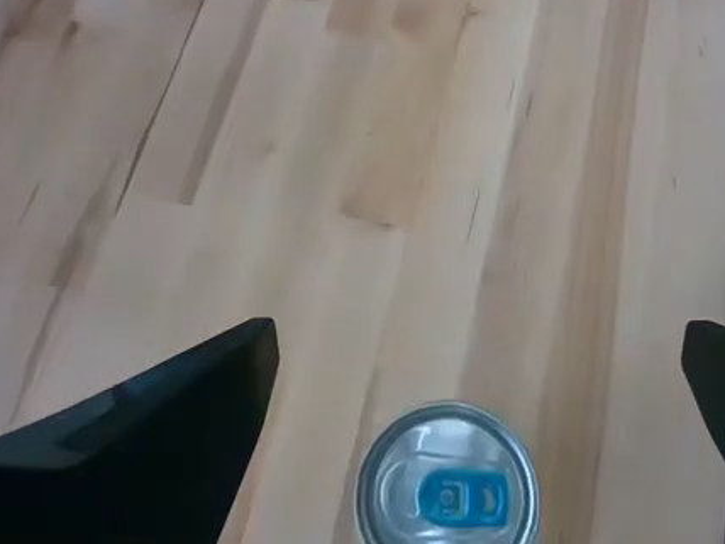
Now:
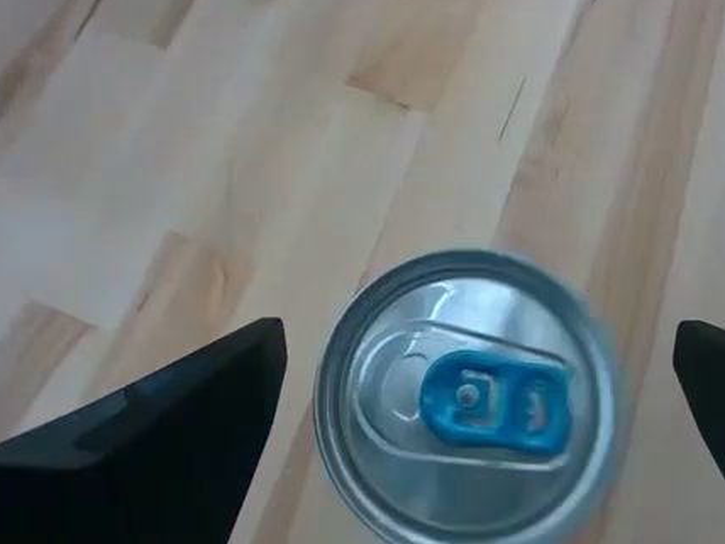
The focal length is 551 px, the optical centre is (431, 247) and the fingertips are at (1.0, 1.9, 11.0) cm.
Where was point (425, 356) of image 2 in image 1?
[418, 475]
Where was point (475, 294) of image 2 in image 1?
[446, 430]
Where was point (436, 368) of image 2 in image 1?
[425, 483]
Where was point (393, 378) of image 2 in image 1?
[400, 491]
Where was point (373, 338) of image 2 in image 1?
[386, 466]
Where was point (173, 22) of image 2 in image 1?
[195, 179]
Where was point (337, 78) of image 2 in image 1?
[330, 210]
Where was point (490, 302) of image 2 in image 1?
[456, 435]
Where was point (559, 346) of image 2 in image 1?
[500, 457]
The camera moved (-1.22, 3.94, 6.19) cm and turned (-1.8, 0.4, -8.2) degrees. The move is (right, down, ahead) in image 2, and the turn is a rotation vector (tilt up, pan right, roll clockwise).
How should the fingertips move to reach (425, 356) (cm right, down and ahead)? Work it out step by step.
Match in image 1: (418, 475)
Lens distortion: small
Corrected for the turn = (418, 475) rotated by (1.8, -0.4, 8.2) degrees = (384, 451)
Disparity in y = 451 - 356 = 95 px
Pixels from centre = 451 - 247 = 204 px
Depth = (focal length * move down - pixels from centre * move ahead) / disparity = (551 * 3.94 - 204 * 6.19) / 95 = (2170.94 - 1262.76) / 95 = 908.18 / 95 = 9.6 cm
Right of the camera = (x - centre x) * depth / focal length = (425 - 431) * 9.6 / 551 = -0.1 cm
Down from the camera = (y - centre y) * depth / focal length = (356 - 247) * 9.6 / 551 = 1.9 cm
From the fingertips = (right, down, depth) - fingertips = (-0.1, 1.9, 9.6) - (1.0, 1.9, 11.0) = (-1.1, 0.0, -1.4) cm
Would closing now pinch that exact spot? yes
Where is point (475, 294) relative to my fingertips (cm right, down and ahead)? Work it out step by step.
Match in image 1: (446, 430)
Lens distortion: small
Corrected for the turn = (446, 430) rotated by (1.8, -0.4, 8.2) degrees = (417, 411)
Disparity in y = 411 - 294 = 117 px
Pixels from centre = 411 - 247 = 164 px
Depth = (focal length * move down - pixels from centre * move ahead) / disparity = (551 * 3.94 - 164 * 6.19) / 117 = (2170.94 - 1015.16) / 117 = 1155.78 / 117 = 9.9 cm
Right of the camera = (x - centre x) * depth / focal length = (475 - 431) * 9.9 / 551 = 0.8 cm
Down from the camera = (y - centre y) * depth / focal length = (294 - 247) * 9.9 / 551 = 0.8 cm
From the fingertips = (right, down, depth) - fingertips = (0.8, 0.8, 9.9) - (1.0, 1.9, 11.0) = (-0.2, -1.1, -1.1) cm
Would closing now pinch that exact spot? maybe
